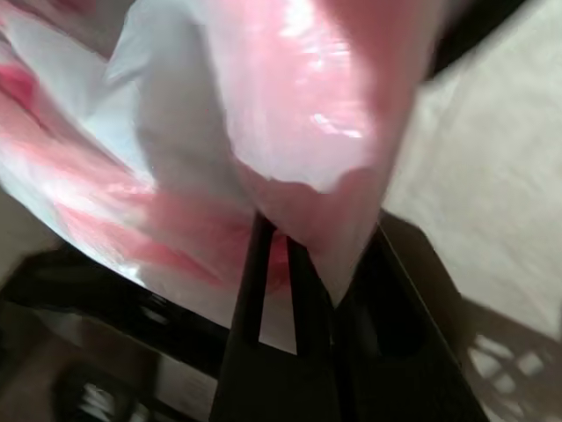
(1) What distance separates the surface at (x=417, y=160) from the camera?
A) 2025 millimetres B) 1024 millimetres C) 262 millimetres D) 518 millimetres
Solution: D)
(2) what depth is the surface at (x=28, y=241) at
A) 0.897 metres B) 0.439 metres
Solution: A)
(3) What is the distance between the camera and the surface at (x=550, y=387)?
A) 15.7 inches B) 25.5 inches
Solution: B)
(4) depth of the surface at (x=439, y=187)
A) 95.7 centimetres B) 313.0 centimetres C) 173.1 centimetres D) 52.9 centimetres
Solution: D)
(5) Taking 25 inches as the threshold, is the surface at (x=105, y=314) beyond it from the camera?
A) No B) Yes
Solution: A)
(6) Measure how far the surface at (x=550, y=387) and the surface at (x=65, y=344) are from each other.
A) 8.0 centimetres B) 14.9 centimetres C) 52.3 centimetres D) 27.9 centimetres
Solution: C)
